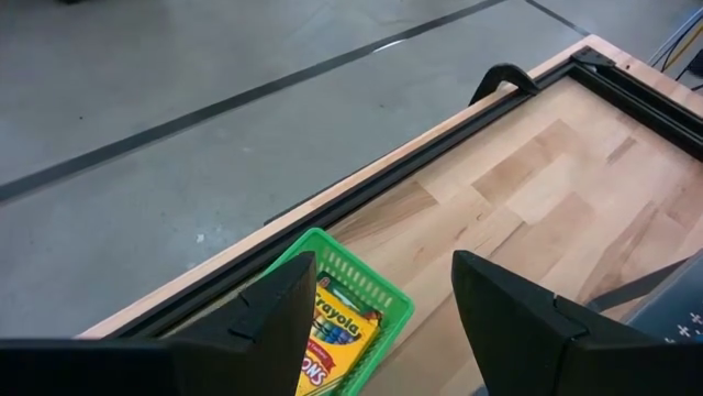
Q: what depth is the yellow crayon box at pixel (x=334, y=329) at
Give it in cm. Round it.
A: ~29 cm
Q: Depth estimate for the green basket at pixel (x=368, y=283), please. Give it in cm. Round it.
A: ~31 cm
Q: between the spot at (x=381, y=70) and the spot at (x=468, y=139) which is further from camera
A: The spot at (x=381, y=70)
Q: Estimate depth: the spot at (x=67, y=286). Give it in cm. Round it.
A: ~112 cm
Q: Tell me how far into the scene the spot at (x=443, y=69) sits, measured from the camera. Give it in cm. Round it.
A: ~200 cm
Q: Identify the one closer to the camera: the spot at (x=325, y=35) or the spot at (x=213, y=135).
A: The spot at (x=213, y=135)
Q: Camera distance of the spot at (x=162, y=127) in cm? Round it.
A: ~153 cm
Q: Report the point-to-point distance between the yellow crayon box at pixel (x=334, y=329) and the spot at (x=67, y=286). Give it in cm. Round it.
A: ~123 cm
